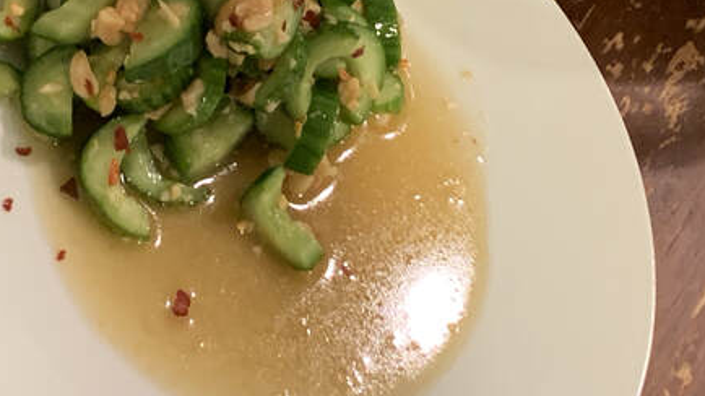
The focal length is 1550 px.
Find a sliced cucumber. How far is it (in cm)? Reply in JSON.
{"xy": [111, 177], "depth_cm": 38.7}
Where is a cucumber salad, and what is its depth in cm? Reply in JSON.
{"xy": [198, 46], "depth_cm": 39.3}
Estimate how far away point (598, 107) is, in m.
0.44
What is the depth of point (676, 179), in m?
0.48
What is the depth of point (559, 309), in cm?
41.1
